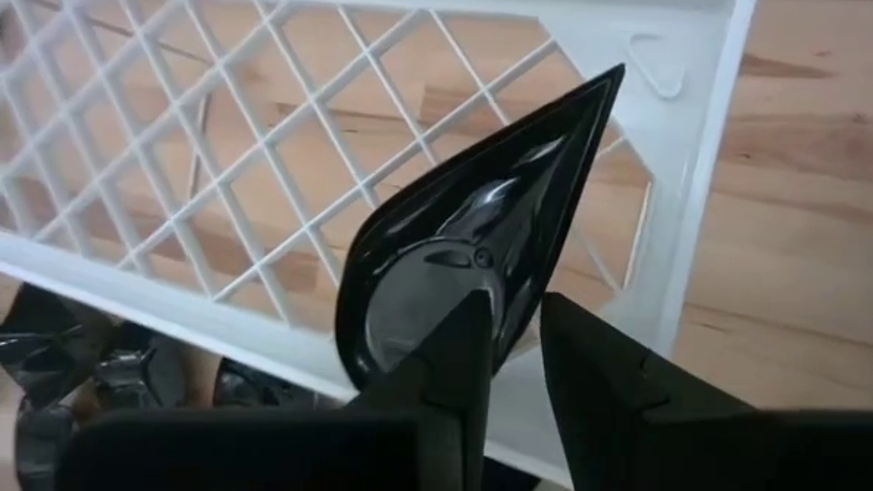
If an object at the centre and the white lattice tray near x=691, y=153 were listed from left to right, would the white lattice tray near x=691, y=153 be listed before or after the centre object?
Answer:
after
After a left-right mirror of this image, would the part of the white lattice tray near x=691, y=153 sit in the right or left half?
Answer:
left
